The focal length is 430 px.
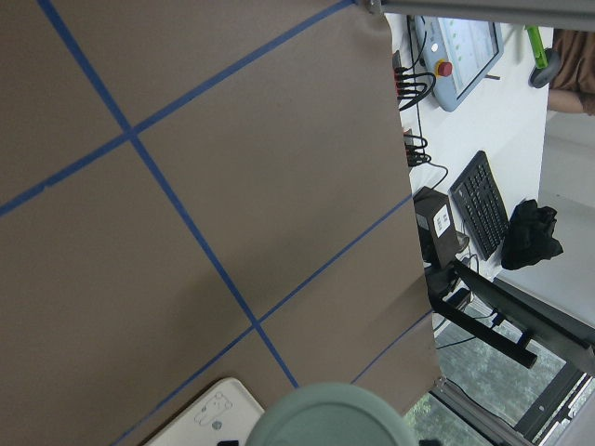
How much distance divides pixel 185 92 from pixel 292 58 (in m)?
0.153

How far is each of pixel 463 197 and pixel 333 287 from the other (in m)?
0.543

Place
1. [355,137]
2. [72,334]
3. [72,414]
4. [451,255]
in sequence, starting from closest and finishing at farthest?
1. [72,334]
2. [72,414]
3. [355,137]
4. [451,255]

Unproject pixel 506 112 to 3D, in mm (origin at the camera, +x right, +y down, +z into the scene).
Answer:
(548, -294, 1133)

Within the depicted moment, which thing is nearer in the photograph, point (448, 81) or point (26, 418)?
point (26, 418)

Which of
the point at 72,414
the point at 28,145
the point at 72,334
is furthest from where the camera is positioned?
the point at 72,414

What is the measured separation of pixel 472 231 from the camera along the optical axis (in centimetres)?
126.9

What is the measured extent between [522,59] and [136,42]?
992 millimetres

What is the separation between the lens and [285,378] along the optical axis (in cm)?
85.0

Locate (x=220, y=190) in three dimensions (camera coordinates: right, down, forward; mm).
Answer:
(-102, -46, 575)

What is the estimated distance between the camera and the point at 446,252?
1121 mm

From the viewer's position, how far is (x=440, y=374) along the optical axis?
4.428 ft

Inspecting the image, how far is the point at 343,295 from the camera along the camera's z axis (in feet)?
2.787

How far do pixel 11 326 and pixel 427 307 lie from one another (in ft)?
2.942

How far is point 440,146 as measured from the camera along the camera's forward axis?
100.7 cm

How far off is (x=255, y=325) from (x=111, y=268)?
0.280m

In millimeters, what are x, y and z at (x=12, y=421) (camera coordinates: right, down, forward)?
(-354, 244, 532)

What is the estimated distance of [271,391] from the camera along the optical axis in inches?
33.06

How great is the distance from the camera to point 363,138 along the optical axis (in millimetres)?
702

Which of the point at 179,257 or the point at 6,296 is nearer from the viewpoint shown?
the point at 6,296

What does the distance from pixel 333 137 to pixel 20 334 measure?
0.484 meters

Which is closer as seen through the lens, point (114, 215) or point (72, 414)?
point (114, 215)

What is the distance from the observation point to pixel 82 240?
490 mm
